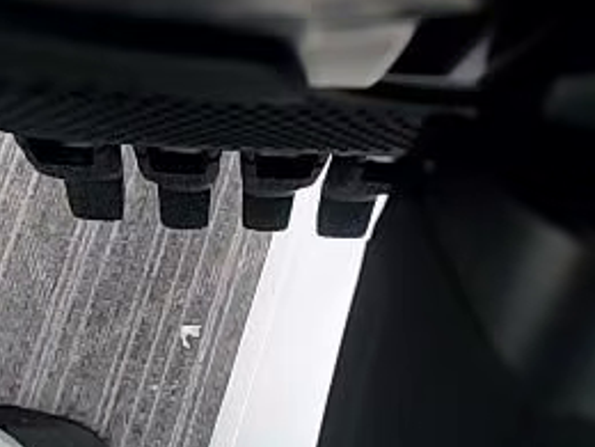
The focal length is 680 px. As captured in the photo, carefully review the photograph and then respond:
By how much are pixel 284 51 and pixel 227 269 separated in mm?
585

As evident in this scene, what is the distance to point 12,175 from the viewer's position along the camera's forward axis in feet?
1.950

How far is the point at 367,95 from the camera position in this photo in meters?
0.058

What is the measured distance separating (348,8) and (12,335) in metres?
0.581

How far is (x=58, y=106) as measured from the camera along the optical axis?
6.6 cm

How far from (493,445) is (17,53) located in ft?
0.150

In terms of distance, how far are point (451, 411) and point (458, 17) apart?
2.8 cm

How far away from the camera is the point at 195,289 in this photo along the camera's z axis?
0.620 meters

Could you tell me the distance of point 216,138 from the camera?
0.076m

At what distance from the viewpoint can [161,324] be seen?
23.81 inches

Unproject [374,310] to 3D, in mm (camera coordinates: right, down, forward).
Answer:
(6, 7, 57)

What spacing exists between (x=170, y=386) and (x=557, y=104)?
579mm

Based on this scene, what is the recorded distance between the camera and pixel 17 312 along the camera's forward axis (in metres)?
0.571

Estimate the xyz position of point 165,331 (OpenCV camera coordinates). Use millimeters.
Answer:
(-119, 97, 605)

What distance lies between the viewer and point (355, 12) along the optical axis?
0.052 m

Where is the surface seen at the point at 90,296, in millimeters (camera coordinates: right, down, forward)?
(-184, 64, 592)

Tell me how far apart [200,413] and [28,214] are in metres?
0.234

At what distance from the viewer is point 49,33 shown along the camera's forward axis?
0.173 feet
